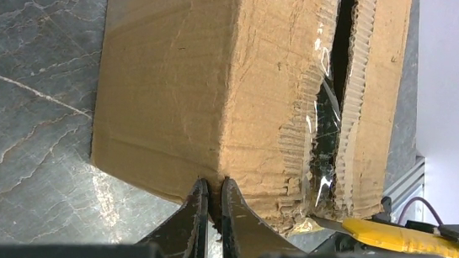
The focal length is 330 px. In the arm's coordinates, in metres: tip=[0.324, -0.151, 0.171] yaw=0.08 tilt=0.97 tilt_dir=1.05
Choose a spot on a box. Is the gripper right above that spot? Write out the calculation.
Box: pixel (221, 54)
Spot straight below the gripper: (124, 159)
Error right in the image ≈ 0.000 m
Error up in the image ≈ 0.057 m
Image right, in the arm's axes = (cos(yaw), sin(yaw)) = (cos(0.08), sin(0.08)) = (0.997, 0.080)
Image up, in the arm's axes = (-sin(yaw), cos(yaw)) = (-0.080, 0.997)
Move = error right × image right + error up × image up = 0.000 × (0.997, 0.080) + 0.057 × (-0.080, 0.997) = (-0.005, 0.057) m
New position = tip + move = (0.324, -0.151) + (-0.005, 0.057) = (0.319, -0.094) m
Distance to move = √((-0.005)² + 0.057²) = 0.057 m
Lined up (within 0.02 m)? 0.057 ≥ 0.02, so no
